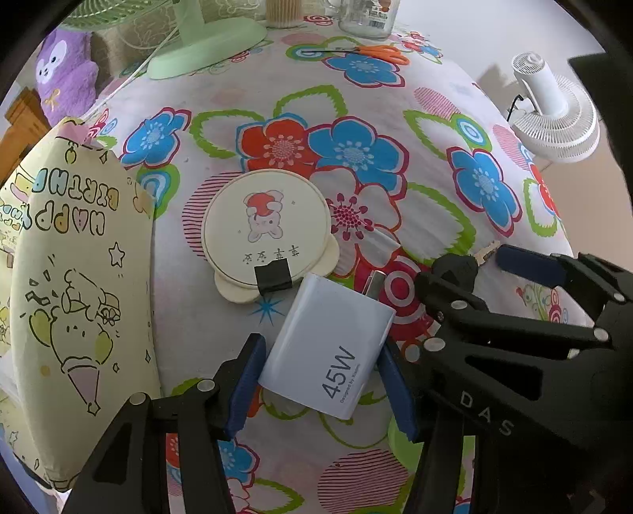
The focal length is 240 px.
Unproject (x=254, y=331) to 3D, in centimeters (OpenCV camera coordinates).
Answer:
(-3.5, 3.0, 12.5)

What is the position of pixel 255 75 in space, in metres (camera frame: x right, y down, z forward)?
(-0.062, -0.197, 0.172)

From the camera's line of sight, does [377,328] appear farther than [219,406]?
Yes

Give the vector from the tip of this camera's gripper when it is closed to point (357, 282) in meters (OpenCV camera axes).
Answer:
(0.021, -0.031, 0.003)

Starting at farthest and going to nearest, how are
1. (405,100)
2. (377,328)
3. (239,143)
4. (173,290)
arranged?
(405,100)
(239,143)
(173,290)
(377,328)

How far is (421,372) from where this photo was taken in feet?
0.236

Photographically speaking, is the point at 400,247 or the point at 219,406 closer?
the point at 219,406

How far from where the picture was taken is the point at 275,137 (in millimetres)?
153

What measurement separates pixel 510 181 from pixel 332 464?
0.268m

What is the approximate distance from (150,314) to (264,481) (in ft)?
0.404

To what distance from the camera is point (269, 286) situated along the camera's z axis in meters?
0.122

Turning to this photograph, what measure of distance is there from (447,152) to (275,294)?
174mm

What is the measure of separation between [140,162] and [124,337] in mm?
147

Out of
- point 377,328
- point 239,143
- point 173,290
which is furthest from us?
point 239,143

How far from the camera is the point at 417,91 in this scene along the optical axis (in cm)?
17.9

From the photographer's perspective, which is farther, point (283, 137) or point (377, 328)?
point (283, 137)

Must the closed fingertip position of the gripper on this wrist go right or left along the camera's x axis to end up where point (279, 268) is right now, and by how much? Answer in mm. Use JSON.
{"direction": "left", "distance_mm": 20}

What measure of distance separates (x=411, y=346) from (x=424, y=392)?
6.1 centimetres

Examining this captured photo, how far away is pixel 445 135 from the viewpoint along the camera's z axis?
165 mm

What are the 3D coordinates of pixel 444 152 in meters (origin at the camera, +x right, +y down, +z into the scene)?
(0.102, -0.101, 0.160)

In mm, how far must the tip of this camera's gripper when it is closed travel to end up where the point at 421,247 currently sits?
83

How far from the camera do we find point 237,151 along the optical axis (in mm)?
149

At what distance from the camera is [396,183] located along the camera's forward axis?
14.9 centimetres

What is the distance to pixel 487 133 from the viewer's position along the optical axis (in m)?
0.174

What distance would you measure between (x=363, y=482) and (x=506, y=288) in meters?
0.163

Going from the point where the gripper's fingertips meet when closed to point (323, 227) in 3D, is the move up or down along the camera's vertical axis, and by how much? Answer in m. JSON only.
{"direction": "up", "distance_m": 0.061}

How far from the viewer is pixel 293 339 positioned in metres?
0.102
